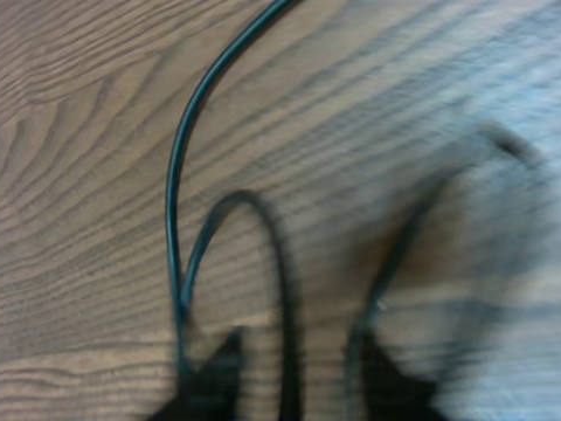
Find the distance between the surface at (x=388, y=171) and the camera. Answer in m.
0.134
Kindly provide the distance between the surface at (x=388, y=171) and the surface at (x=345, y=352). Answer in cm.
7.0
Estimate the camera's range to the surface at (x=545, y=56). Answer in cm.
11.4
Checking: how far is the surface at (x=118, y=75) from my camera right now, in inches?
7.1
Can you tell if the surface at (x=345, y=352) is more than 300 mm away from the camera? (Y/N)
N.
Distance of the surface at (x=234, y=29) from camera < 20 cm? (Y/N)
Y.
